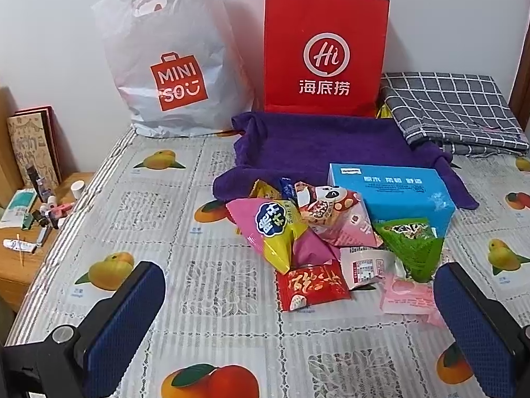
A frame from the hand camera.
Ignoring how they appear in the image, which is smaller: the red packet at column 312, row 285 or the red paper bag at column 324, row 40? The red packet.
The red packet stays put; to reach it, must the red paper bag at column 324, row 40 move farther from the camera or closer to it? Closer.
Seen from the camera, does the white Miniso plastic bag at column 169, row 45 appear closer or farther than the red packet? Farther.
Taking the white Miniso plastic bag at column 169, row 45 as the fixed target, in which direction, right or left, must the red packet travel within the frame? Left.
